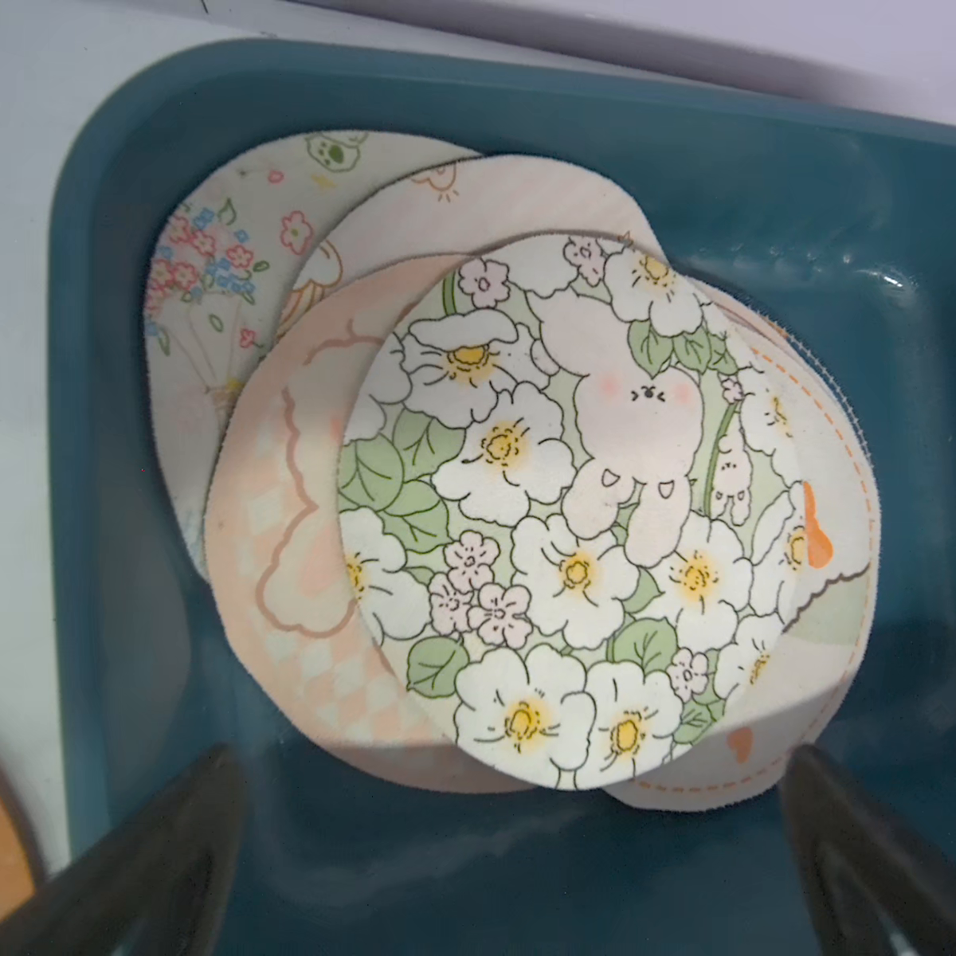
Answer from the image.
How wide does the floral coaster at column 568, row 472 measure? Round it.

roughly 17 cm

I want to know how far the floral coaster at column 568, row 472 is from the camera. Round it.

roughly 19 cm

